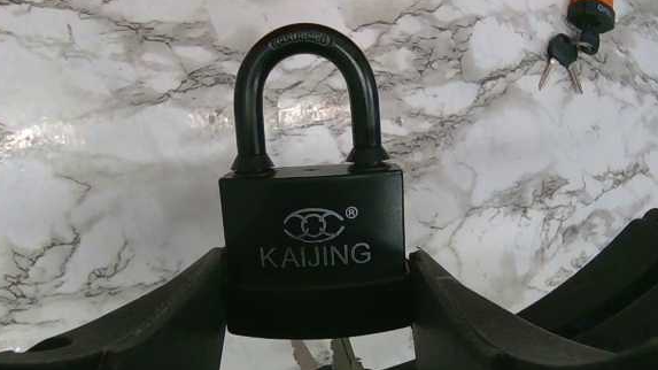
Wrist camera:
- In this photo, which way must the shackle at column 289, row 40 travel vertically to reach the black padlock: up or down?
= down
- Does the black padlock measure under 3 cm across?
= nope
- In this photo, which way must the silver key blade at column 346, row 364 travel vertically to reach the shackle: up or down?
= up
